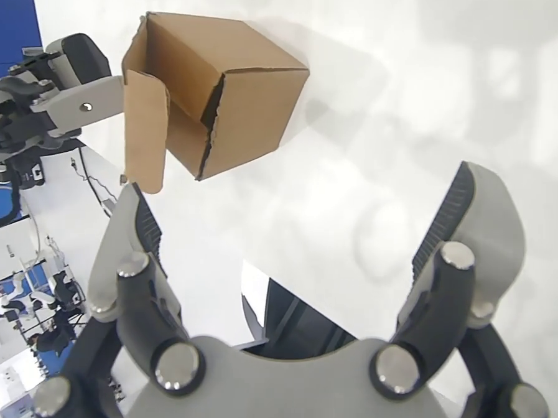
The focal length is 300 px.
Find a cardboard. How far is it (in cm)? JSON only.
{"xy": [212, 93], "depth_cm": 16.4}
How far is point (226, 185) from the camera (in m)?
0.32
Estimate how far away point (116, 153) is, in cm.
46.6
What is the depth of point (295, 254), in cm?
28.2
